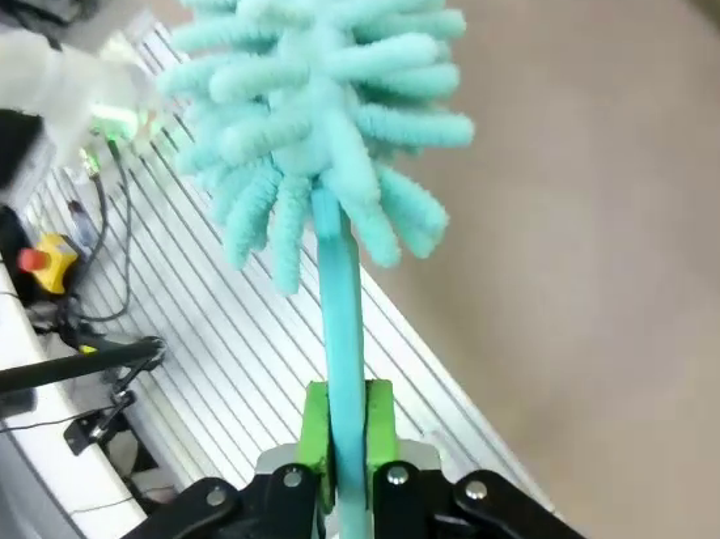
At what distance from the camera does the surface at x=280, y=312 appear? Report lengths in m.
approx. 0.618 m
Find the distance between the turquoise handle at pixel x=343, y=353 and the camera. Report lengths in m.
approx. 0.114 m
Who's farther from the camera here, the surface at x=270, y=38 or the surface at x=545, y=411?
the surface at x=545, y=411
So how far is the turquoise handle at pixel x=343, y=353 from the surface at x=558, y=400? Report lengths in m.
approx. 0.340 m
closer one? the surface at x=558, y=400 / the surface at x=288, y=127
the surface at x=288, y=127
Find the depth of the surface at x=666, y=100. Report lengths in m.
approx. 0.346 m
